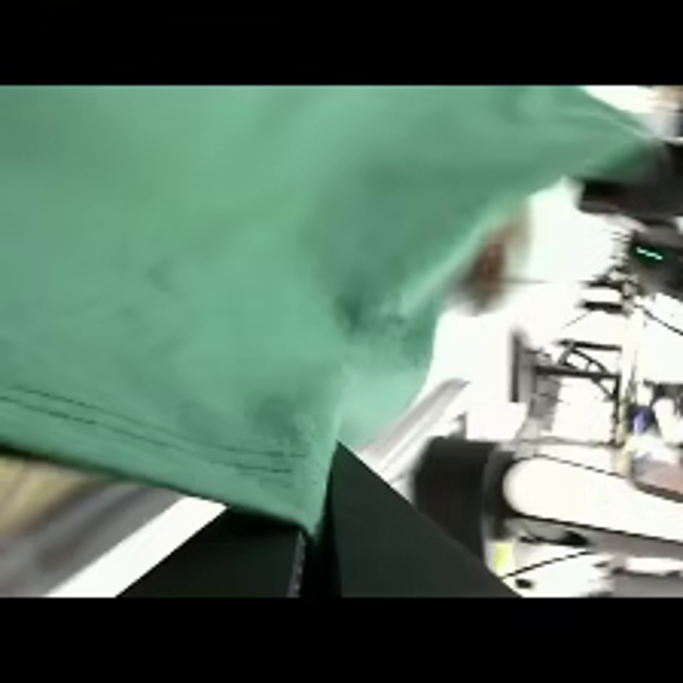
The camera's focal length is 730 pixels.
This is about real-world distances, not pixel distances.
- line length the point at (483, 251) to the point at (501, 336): 18.2 centimetres
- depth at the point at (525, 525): 63.8 centimetres
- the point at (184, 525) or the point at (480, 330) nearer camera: the point at (184, 525)
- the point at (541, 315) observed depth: 86.9 centimetres
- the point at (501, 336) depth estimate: 98.5 centimetres
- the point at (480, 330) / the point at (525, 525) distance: 30.1 centimetres
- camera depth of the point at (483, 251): 84.0 centimetres
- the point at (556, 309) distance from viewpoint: 88.1 centimetres
